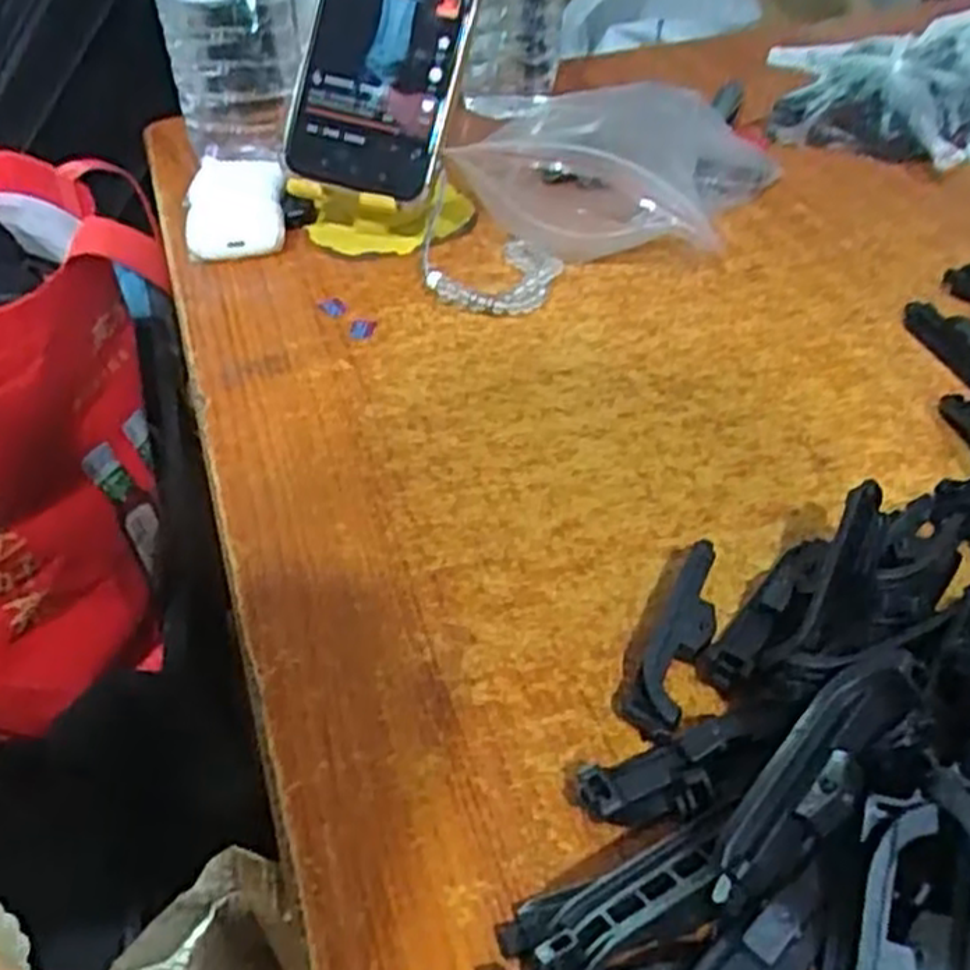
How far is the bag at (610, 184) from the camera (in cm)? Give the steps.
Edge pixels: (467, 188), (772, 158)
Actual size ≈ 16.0 cm
Apparent size = √((772 − 467)² + (188 − 158)²) = 306 px
Focal length ≈ 950 px
Depth = focal length × actual size / apparent size = 950 × 16.0 / 306 = 49.7 cm
